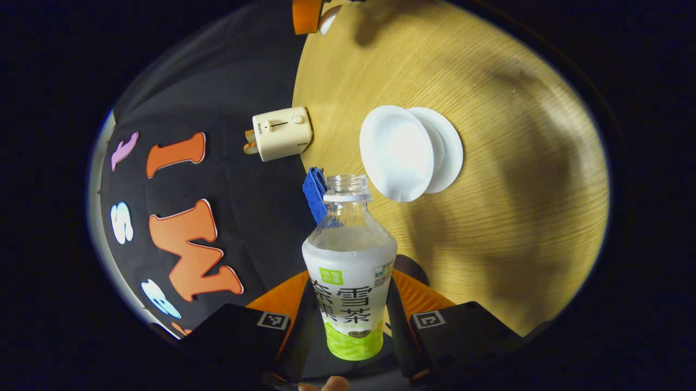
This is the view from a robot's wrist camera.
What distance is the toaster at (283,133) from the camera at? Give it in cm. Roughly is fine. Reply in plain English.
In camera coordinates, the toaster at (283,133) has a depth of 42 centimeters.
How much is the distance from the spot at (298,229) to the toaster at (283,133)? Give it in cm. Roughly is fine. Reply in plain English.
Taking depth into account, the spot at (298,229) and the toaster at (283,133) are 39 centimeters apart.
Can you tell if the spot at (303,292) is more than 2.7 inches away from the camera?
yes
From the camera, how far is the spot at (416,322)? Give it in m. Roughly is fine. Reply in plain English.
The distance from the camera to the spot at (416,322) is 0.06 meters.
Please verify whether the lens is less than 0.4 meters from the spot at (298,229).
no
